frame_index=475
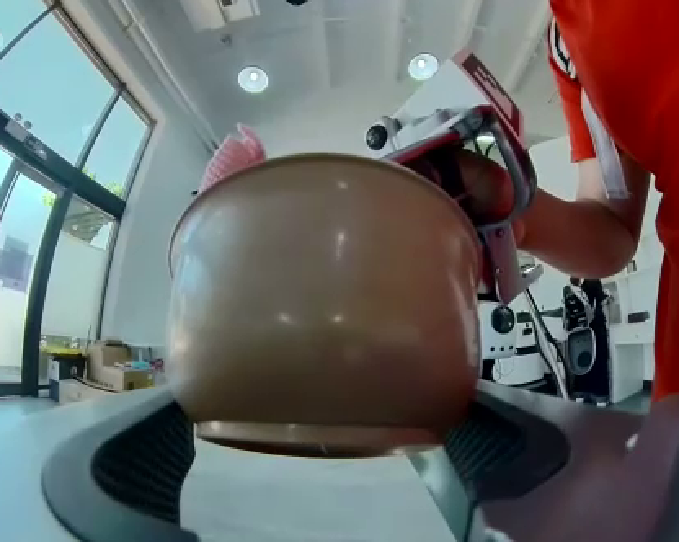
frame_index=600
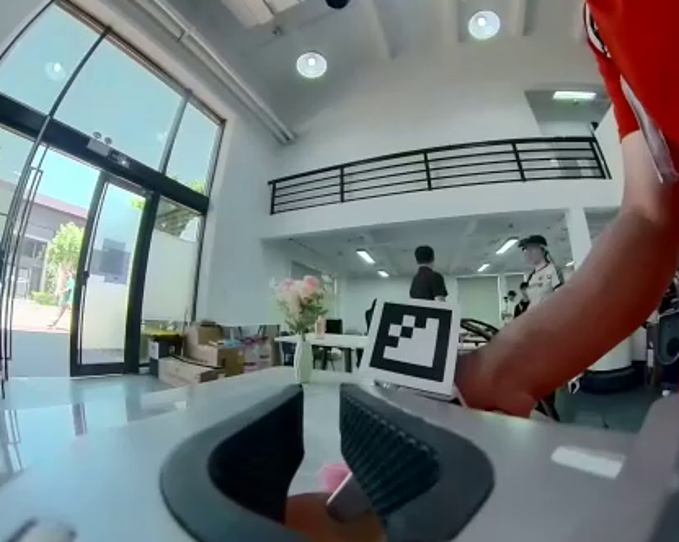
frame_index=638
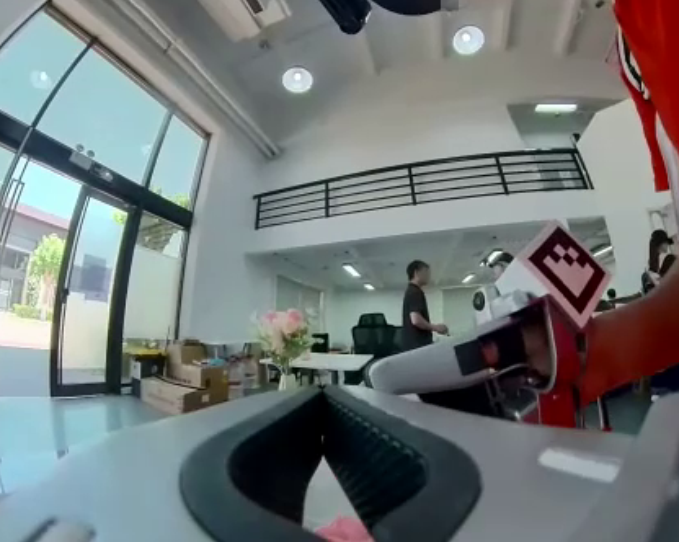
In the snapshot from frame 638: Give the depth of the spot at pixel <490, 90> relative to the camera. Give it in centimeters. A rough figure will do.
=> It's 397 centimeters away.
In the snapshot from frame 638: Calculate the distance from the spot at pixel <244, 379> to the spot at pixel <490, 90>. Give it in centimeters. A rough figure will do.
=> 699 centimeters or so.
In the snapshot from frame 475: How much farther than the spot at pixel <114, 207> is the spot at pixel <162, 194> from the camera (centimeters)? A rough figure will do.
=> Just about 79 centimeters.
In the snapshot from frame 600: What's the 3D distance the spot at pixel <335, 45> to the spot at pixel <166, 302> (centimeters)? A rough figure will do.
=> That's roughly 566 centimeters.
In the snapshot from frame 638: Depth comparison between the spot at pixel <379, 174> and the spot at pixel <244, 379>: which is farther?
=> That would be the spot at pixel <379, 174>.
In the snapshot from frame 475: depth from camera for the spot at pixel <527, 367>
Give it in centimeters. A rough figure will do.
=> 255 centimeters from the camera.
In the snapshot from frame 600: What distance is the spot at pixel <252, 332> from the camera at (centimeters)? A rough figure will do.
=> Its depth is about 381 centimeters.
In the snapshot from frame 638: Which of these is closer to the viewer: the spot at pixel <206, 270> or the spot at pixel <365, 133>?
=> Looks like the spot at pixel <206, 270>.
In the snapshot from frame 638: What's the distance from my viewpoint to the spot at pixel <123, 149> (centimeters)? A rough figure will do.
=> Depth: 242 centimeters.
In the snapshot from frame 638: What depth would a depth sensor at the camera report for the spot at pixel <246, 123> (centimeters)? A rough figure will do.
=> Close to 422 centimeters.
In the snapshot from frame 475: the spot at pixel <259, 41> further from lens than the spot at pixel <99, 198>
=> yes
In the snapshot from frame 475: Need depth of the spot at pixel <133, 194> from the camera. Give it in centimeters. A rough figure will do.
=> I'd estimate 298 centimeters.
